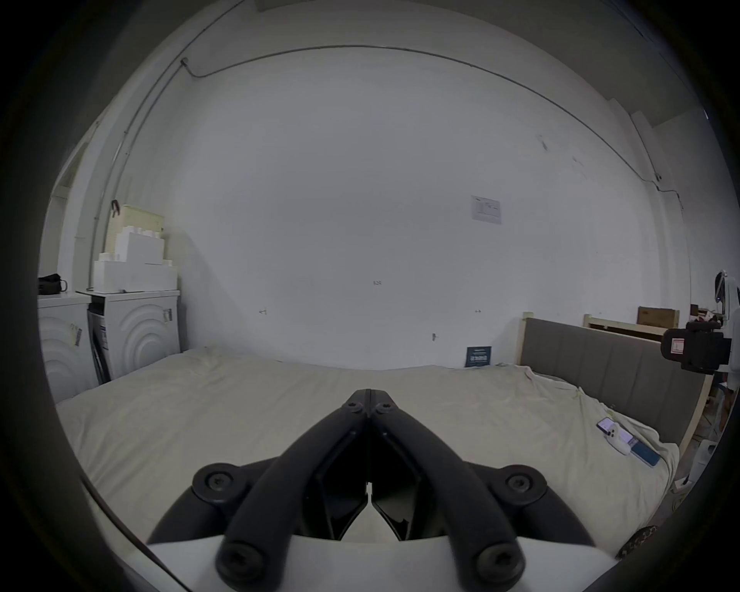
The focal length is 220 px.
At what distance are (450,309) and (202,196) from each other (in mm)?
1806

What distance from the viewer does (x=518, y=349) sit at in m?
1.166

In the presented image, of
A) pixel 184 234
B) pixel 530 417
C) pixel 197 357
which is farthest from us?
pixel 184 234

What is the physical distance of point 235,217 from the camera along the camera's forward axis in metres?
1.136

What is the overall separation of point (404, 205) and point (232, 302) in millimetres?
1172

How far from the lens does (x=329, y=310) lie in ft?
3.852

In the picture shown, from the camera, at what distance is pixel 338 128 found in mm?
1132

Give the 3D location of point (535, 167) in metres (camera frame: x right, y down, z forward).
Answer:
(1.278, -1.006, 1.178)

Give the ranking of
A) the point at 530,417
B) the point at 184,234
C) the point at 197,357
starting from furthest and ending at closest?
the point at 184,234 → the point at 197,357 → the point at 530,417

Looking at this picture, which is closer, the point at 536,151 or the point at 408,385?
the point at 408,385

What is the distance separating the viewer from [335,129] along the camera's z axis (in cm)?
113.2

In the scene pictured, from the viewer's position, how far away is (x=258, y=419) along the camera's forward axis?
541 mm

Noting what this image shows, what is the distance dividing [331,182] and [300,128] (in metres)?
0.519

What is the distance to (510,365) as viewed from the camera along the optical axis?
1.111 m

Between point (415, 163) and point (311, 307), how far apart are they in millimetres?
1057

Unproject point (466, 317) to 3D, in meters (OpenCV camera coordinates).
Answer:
(0.566, 0.121, 1.201)

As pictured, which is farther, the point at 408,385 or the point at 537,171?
the point at 537,171

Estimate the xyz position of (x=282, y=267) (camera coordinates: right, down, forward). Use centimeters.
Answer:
(-49.7, -16.6, 115.9)

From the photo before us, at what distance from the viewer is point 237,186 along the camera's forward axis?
112.7cm

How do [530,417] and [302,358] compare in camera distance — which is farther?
[302,358]

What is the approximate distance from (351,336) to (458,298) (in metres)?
0.646

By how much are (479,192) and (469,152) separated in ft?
0.994

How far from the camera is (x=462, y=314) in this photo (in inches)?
47.24
